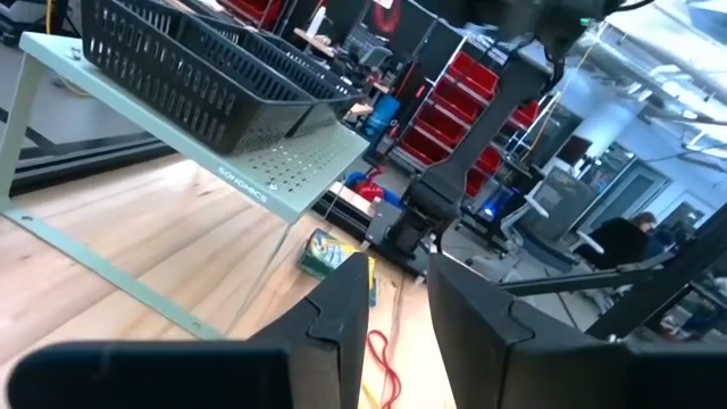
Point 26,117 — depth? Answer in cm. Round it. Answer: 28 centimeters
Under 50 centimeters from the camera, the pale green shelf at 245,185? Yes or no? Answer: Yes
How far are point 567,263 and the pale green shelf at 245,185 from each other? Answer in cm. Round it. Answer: 322 centimeters
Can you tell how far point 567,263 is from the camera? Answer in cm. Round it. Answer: 295 centimeters
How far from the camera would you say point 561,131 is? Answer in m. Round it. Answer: 3.96 meters
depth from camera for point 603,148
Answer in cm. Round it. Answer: 407 centimeters
